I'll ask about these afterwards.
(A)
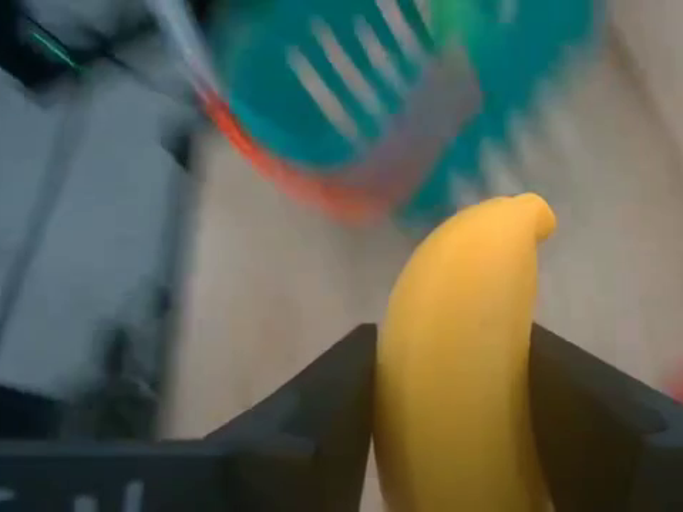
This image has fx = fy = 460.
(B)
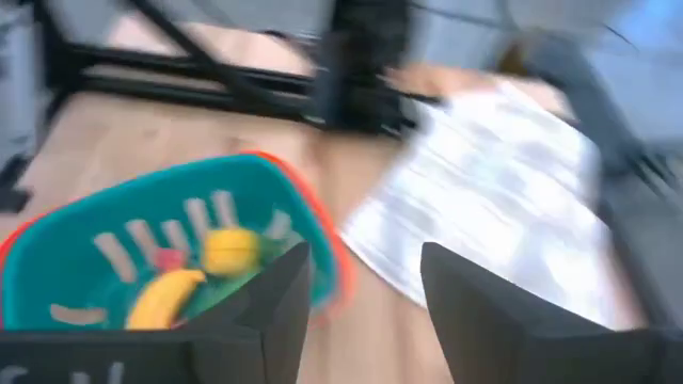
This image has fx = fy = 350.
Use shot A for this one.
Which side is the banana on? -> right
